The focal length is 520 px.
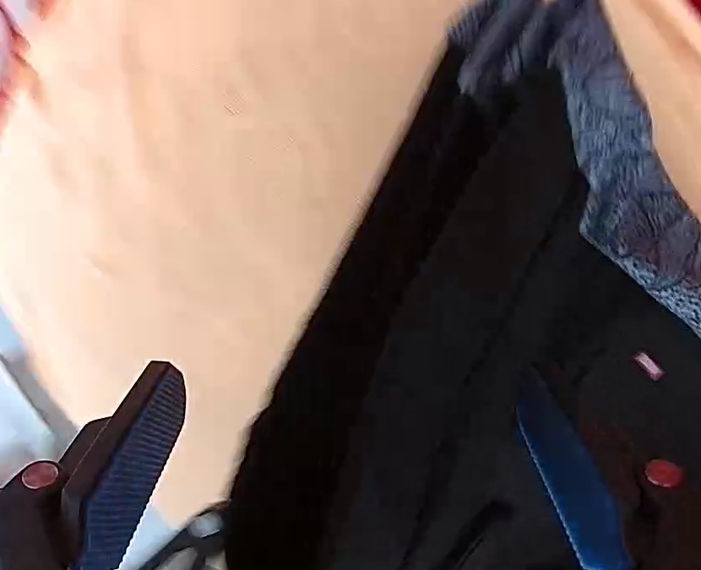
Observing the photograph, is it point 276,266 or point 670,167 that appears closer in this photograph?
point 670,167

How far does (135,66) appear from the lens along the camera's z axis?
0.876 feet

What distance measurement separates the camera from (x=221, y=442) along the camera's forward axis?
0.302 m

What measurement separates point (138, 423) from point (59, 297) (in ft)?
1.010

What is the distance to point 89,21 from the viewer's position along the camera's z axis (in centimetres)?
27.6

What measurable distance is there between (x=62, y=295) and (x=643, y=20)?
38.9 centimetres

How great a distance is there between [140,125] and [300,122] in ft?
0.344

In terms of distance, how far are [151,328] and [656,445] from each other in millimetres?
274

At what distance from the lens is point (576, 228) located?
160 mm

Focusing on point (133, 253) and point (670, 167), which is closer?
point (670, 167)

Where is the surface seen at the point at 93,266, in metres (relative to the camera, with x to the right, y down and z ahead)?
(-0.168, -0.009, 0.312)

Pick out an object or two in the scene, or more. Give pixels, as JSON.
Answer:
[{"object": "pants", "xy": [448, 290]}]

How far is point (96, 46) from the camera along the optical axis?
0.277m

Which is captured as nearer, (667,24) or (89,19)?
(667,24)

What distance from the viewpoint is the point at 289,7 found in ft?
0.743

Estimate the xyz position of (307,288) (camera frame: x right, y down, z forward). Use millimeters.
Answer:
(-21, 2, 254)

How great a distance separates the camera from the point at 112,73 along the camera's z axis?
0.902 ft

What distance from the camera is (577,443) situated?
0.082 metres
